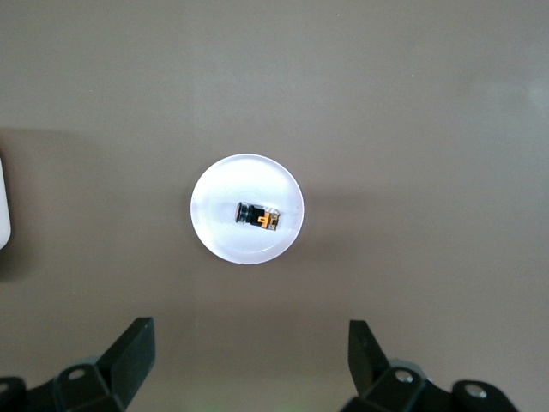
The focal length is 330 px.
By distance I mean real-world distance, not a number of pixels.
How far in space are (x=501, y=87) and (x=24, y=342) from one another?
93.6 cm

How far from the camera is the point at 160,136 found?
53.3 centimetres

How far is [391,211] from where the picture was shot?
571mm

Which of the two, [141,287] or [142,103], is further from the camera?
[141,287]

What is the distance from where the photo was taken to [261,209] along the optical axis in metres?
0.531

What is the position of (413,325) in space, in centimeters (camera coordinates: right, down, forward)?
(25.7, 22.1, 61.7)

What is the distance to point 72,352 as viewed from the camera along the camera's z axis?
606 millimetres

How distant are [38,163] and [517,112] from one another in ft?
2.594

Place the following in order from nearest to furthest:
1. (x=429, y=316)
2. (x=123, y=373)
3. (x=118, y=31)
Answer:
(x=123, y=373)
(x=118, y=31)
(x=429, y=316)

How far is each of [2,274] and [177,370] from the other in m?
0.350

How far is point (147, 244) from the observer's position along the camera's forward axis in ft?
1.867

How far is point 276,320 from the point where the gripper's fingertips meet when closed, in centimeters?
46.6

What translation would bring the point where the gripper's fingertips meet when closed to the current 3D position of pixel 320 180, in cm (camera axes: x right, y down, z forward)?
(8.4, -10.5, 39.3)

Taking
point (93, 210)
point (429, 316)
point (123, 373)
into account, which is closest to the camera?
point (123, 373)

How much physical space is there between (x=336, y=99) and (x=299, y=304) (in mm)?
358

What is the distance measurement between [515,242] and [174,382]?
0.680m

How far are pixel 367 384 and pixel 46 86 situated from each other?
0.608 metres

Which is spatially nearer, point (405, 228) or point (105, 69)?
point (105, 69)

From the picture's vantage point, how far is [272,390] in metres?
0.635

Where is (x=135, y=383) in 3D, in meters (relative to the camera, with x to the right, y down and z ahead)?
(-0.056, 0.070, 0.131)

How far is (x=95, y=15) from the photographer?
19.42 inches

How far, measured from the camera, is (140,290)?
1.922ft

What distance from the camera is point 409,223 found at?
57.6 cm

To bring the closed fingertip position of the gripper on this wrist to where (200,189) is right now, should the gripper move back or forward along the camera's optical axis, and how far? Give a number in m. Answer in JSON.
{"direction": "forward", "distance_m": 0.376}

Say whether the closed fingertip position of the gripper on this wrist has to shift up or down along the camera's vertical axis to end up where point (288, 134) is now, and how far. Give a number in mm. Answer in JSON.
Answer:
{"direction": "up", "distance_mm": 179}

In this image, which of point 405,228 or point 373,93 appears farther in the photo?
point 405,228

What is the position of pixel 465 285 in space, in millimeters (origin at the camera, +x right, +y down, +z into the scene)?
(346, 142, 604)
